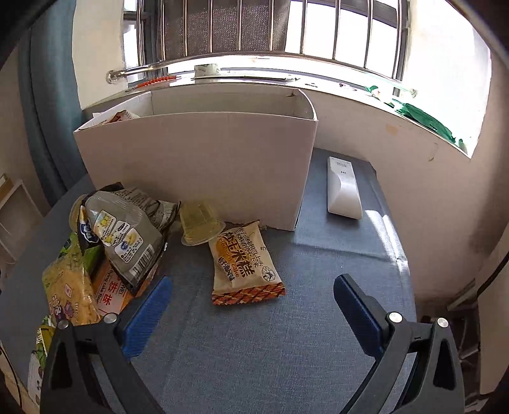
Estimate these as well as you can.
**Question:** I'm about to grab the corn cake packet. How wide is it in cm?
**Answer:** 5.1 cm

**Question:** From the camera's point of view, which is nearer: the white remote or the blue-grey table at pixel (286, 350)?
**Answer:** the blue-grey table

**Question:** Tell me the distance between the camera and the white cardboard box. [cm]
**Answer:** 16.7 cm

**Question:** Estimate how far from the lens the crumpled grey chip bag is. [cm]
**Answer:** 13.4 cm

